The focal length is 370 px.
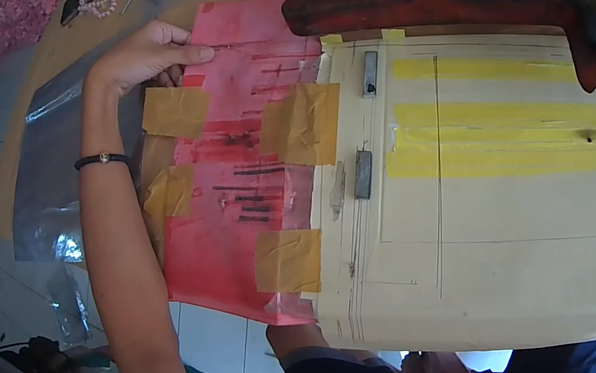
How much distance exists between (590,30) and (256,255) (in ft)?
1.000

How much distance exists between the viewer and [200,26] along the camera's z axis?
14.09 inches

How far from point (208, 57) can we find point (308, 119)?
13.5cm

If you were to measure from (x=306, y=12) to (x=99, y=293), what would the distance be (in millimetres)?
291

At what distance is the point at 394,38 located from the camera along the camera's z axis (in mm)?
293

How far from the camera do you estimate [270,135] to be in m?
0.302

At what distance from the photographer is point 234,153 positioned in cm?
31.8

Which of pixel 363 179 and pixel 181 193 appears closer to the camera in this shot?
pixel 363 179

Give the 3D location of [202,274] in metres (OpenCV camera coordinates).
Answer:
(-0.083, 0.075, 0.299)

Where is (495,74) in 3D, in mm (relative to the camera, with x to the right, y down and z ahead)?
(161, -92, 258)

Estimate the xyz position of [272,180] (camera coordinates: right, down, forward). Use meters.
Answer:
(-0.021, -0.005, 0.294)

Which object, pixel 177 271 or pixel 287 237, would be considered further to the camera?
pixel 177 271

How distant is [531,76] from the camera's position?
24.6 centimetres

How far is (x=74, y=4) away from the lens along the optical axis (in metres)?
0.512

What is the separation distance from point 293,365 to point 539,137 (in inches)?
20.27

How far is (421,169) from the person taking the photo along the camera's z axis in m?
0.260

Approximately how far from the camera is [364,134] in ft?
0.918

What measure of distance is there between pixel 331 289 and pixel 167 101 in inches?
9.43

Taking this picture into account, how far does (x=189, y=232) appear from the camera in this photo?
12.34 inches

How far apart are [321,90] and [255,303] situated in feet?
0.597

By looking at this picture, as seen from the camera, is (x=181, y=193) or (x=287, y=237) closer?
(x=287, y=237)
